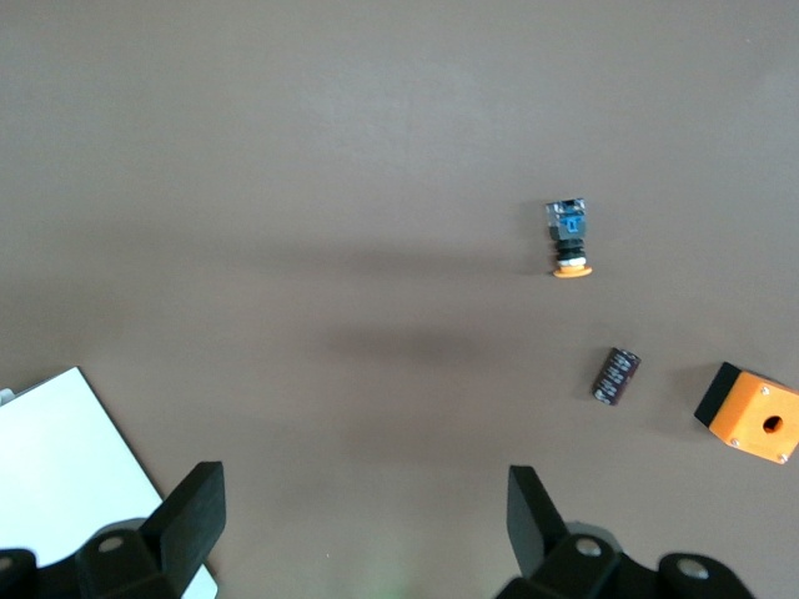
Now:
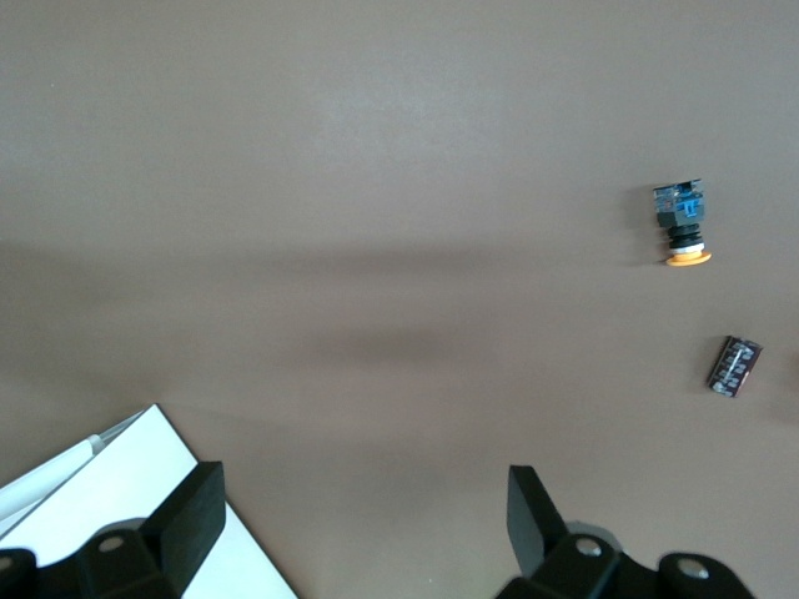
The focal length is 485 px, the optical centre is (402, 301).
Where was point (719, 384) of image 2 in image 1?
[600, 392]
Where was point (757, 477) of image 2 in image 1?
[637, 482]
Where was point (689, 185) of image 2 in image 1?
[572, 203]
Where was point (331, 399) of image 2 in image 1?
[241, 377]
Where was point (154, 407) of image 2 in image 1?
[74, 369]
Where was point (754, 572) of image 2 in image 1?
hidden
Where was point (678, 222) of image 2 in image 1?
[561, 236]
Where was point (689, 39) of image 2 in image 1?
[581, 69]
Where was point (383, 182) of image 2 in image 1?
[295, 179]
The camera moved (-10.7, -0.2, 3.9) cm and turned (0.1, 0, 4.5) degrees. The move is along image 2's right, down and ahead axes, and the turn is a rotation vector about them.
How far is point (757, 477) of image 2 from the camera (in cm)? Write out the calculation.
Match in image 1: (637, 482)
Lens distortion: small
Corrected for the turn = (637, 482) rotated by (-0.1, 0, -4.5) degrees = (651, 464)
Shift in x = 651 - 757 = -106 px
Pixels from centre = 651 - 402 = 249 px
Depth = (focal length * move right - pixels from centre * move ahead) / shift = (485 * (-10.7) - 249 * 3.9) / (-106) = (-5189.5 - 971.1) / (-106) = -6160.6 / (-106) = 58.1 cm
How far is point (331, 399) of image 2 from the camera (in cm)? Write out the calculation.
Match in image 1: (241, 377)
Lens distortion: small
Corrected for the turn = (241, 377) rotated by (-0.1, 0, -4.5) degrees = (247, 390)
Shift in x = 247 - 331 = -84 px
Pixels from centre = 247 - 402 = -155 px
Depth = (focal length * move right - pixels from centre * move ahead) / shift = (485 * (-10.7) - (-155) * 3.9) / (-84) = (-5189.5 - (-604.5)) / (-84) = -4585 / (-84) = 54.6 cm
